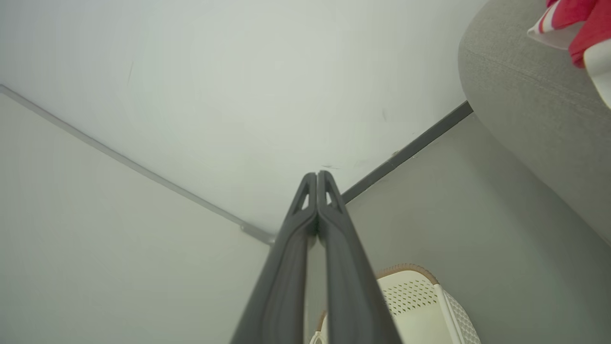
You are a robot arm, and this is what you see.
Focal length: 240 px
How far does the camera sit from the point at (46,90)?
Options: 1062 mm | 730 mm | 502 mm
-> 730 mm
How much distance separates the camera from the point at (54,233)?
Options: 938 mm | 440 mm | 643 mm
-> 643 mm
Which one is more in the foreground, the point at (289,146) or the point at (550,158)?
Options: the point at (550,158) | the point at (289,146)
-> the point at (550,158)
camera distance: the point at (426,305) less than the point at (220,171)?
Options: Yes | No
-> Yes
